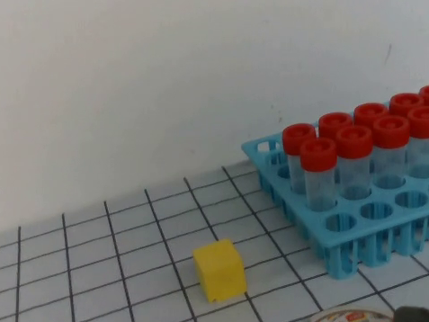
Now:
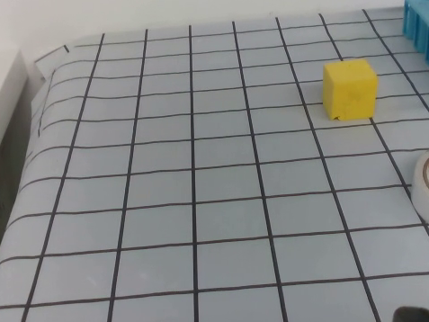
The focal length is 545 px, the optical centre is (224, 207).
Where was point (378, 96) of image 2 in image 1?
[248, 265]
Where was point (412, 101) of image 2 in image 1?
[279, 264]
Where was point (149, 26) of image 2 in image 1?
[22, 222]
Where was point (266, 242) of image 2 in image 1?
out of view
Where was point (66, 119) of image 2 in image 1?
out of view
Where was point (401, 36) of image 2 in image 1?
[260, 191]
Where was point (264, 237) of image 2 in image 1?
out of view
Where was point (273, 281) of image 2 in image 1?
out of view
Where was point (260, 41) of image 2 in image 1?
[133, 220]
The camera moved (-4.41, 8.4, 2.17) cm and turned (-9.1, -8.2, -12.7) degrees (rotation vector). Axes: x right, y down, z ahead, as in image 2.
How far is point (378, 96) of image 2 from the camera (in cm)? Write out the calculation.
Match in image 1: (248, 265)
Lens distortion: small
With the camera's turn undone = (248, 265) rotated by (9.1, 8.2, 12.7) degrees = (322, 192)
Shift in y = 192 − 96 = 96 px
Pixels from centre = 192 − 207 = -15 px
Depth = (focal length × move down − pixels from centre × move ahead) ÷ shift = (545 × 8.4 − (-15) × 2.17) ÷ 96 = (4578 − (-32.55)) ÷ 96 = 4610.55 ÷ 96 = 48.0 cm
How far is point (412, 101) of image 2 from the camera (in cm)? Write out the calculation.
Match in image 1: (279, 264)
Lens distortion: small
With the camera's turn undone = (279, 264) rotated by (9.1, 8.2, 12.7) degrees = (354, 198)
Shift in y = 198 − 101 = 97 px
Pixels from centre = 198 − 207 = -9 px
Depth = (focal length × move down − pixels from centre × move ahead) ÷ shift = (545 × 8.4 − (-9) × 2.17) ÷ 97 = (4578 − (-19.53)) ÷ 97 = 4597.53 ÷ 97 = 47.4 cm
